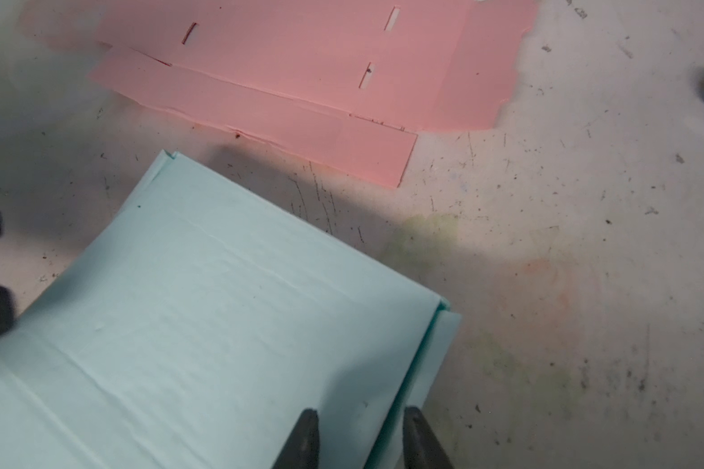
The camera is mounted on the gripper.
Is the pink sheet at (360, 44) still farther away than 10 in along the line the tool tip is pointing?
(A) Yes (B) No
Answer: B
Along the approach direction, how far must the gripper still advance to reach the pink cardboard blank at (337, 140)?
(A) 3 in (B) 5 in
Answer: B
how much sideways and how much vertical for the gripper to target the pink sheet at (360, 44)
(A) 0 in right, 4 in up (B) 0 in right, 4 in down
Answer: A
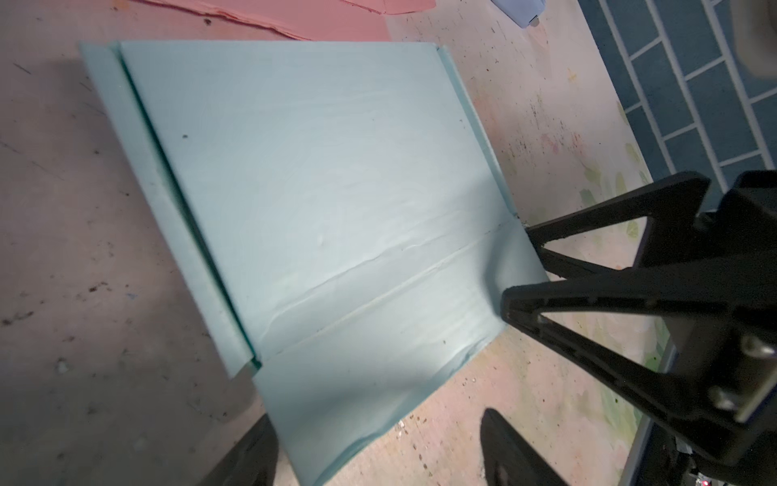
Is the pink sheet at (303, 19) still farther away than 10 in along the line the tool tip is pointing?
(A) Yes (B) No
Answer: B
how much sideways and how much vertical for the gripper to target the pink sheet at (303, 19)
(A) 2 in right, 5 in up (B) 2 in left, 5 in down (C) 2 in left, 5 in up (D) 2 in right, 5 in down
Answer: C
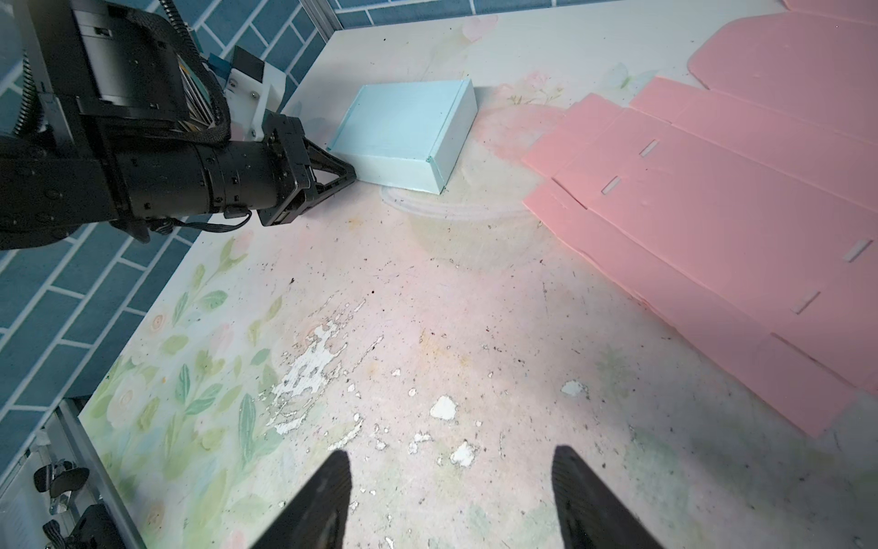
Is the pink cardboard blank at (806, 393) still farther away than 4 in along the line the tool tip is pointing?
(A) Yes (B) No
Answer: B
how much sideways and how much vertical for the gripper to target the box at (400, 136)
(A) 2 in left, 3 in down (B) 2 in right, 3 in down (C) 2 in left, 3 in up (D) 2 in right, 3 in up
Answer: C
